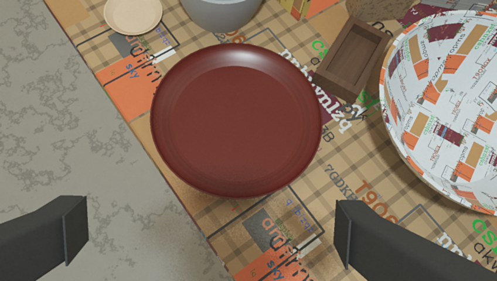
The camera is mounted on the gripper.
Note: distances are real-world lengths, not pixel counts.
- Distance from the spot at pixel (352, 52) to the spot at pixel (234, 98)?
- 147 millimeters
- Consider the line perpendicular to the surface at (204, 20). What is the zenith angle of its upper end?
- 76 deg
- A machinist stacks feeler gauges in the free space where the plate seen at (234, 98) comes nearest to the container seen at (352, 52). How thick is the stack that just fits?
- 8 millimeters
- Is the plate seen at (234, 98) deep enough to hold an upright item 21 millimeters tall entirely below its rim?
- No
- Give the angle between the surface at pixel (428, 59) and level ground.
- 54 deg
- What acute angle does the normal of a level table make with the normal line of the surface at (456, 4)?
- 90 deg
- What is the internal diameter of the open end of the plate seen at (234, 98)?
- 175 millimeters
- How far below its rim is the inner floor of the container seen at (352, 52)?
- 14 millimeters
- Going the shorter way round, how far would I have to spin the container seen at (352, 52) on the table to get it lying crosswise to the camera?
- 59 deg
